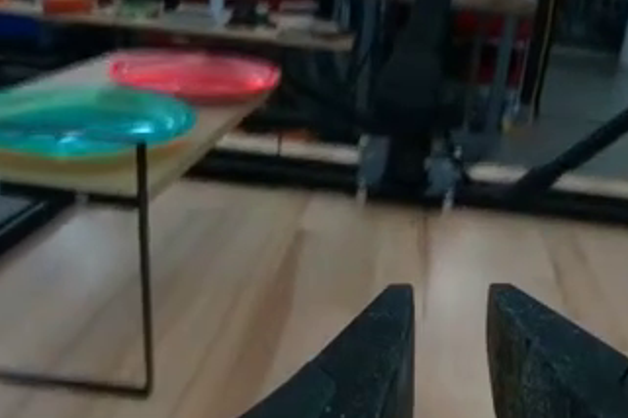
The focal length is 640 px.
Lateral shift needed to align the end effector with the teal plate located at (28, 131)?
Answer:
Left 24.5 cm.
By how much should the gripper move forward to bring its tips level with the teal plate?
Answer:
Approx. 28.7 cm.
